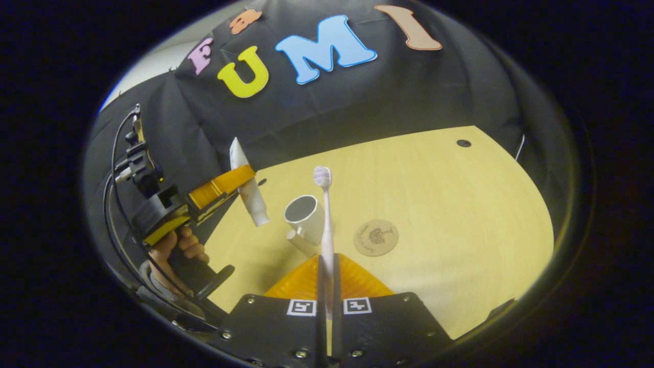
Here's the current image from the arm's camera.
Prompt: Which is closest to the camera between the table near (449,215) and the toothpaste tube near (247,191)?
Response: toothpaste tube

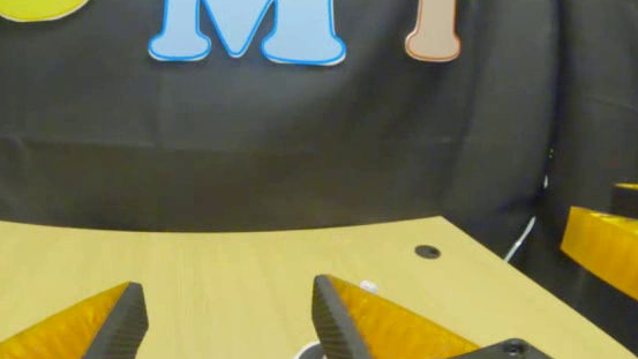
Prompt: Which is closest to the camera between the spot at (339,348) and the spot at (316,157)?
Response: spot at (339,348)

